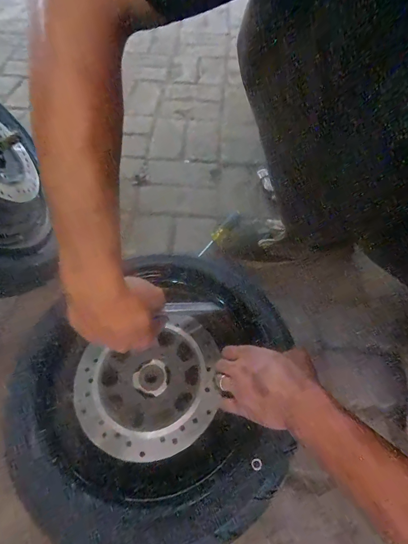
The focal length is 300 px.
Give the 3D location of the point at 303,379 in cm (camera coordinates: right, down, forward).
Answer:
(10.6, 11.5, 31.9)

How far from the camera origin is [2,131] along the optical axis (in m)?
0.530

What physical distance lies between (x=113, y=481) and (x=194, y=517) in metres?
0.108

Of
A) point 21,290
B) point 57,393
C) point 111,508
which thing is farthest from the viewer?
point 21,290

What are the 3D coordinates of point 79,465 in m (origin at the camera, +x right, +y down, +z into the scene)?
(-0.159, 0.247, 0.381)

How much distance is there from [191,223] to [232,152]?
28.5 cm

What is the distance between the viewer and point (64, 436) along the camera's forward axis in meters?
0.401

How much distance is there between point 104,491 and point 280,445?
22.5 cm

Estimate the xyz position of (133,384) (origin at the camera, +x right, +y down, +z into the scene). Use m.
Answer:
(-0.107, 0.171, 0.452)

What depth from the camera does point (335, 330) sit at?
0.590 metres

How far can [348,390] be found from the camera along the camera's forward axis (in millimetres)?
544

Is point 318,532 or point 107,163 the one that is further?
point 318,532

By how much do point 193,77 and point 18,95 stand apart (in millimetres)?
616

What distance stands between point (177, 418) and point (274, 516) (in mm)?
222

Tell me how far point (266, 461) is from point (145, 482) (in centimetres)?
15.3

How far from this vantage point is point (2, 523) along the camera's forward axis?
1.426ft

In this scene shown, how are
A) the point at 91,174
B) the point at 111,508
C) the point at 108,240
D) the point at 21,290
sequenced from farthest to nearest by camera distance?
1. the point at 21,290
2. the point at 111,508
3. the point at 108,240
4. the point at 91,174

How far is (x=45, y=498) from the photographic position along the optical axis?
0.357 meters

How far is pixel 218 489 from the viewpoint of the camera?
360 millimetres

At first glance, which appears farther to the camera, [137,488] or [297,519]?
[297,519]

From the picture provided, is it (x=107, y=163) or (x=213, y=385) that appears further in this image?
(x=213, y=385)

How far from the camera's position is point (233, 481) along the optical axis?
0.363 meters

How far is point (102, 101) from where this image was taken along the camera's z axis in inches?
9.81
